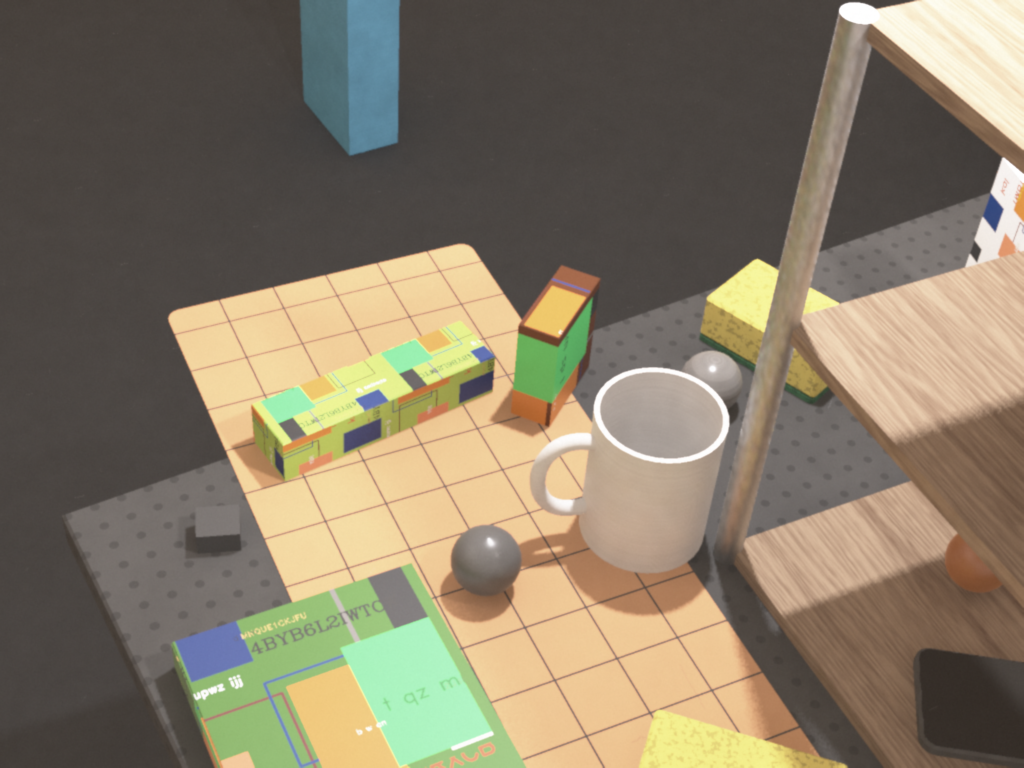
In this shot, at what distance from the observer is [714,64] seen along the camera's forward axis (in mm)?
2655

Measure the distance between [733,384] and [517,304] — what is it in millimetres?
1149

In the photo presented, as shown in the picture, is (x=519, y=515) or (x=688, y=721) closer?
(x=688, y=721)

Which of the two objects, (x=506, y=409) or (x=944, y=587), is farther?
(x=506, y=409)

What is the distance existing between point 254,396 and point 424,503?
0.491 ft

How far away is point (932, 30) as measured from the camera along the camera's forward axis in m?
0.680

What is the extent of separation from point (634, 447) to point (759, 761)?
231 mm

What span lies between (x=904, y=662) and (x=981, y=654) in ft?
0.158

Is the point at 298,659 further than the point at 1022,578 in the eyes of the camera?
Yes

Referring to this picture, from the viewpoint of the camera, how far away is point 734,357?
3.539ft

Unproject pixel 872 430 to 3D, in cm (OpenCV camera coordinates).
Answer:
(18.3, 2.4, 76.6)

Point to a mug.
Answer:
(636,489)

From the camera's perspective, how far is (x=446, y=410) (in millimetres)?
1022

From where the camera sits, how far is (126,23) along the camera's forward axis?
2.633 meters

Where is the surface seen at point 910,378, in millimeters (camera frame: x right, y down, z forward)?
(208, -3, 787)

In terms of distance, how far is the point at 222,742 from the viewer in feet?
2.627

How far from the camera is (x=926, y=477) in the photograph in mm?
735

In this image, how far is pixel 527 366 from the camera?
991mm
